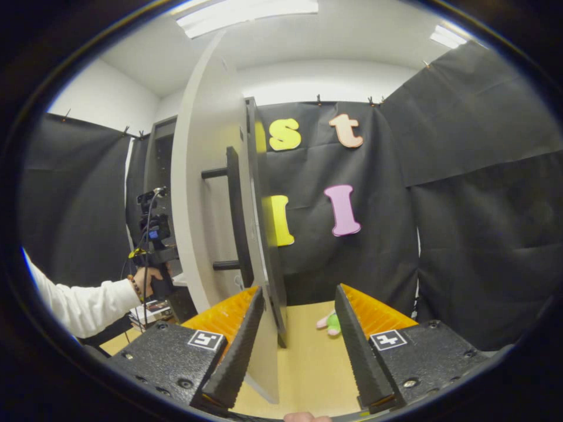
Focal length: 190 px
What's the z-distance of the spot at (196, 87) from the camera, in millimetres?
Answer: I'd say 134 mm.
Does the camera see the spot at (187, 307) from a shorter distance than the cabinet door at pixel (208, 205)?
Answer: Nope
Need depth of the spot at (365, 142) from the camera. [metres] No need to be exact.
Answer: The spot at (365, 142) sits about 0.91 m away.
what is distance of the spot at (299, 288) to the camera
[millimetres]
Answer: I'd say 933 mm.
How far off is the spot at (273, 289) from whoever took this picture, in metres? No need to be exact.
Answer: Roughly 0.45 m from the viewpoint.
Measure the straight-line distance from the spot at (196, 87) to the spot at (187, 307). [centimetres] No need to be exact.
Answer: Best guess: 68 cm.
